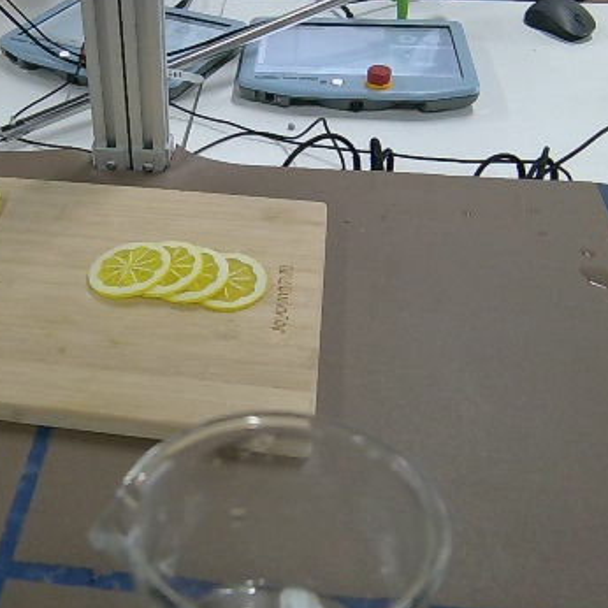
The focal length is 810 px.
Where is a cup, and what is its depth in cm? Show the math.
Location: (266, 531)
Opposite edges: (90, 533), (448, 533)
Apparent size = 448 - 90 = 358 px
Actual size ≈ 18.8 cm
Depth = focal length · actual size / apparent size = 810 · 18.8 / 358 = 42.5 cm
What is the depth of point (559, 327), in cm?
55.5
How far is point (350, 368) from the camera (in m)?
0.528
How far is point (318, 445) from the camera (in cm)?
46.7
